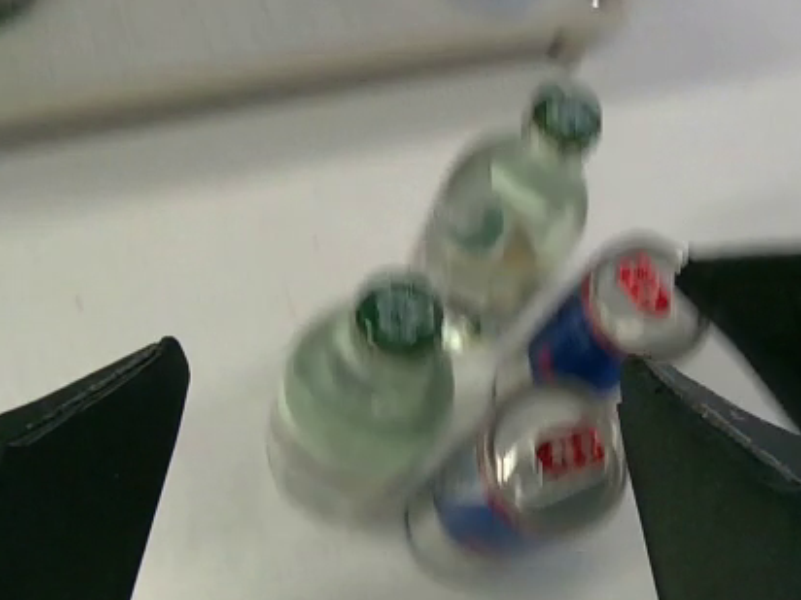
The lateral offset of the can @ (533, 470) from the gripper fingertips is 0.039 m to the right.
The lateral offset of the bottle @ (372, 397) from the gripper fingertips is 0.014 m to the left.
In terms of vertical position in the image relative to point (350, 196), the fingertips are further down.
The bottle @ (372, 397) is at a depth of 0.249 m.
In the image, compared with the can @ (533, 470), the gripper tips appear higher.
